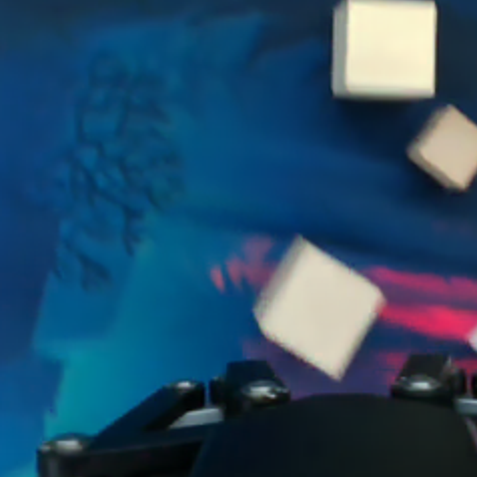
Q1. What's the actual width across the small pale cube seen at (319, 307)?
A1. 4 cm

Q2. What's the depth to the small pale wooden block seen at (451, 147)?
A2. 32 cm

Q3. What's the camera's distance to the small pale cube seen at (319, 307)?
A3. 30 cm

